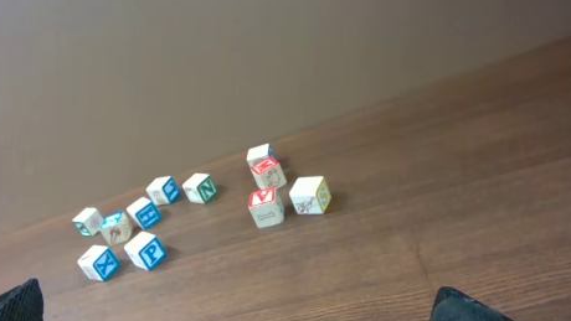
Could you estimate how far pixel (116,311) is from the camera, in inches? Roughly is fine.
I'd estimate 16 in.
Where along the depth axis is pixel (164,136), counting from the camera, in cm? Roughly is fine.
62 cm.
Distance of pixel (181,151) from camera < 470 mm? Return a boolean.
false
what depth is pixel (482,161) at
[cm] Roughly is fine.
Looks like 42 cm.
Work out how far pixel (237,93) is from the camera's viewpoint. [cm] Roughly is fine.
I'd estimate 60 cm.
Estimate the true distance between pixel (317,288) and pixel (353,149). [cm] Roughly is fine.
Roughly 22 cm in a straight line.
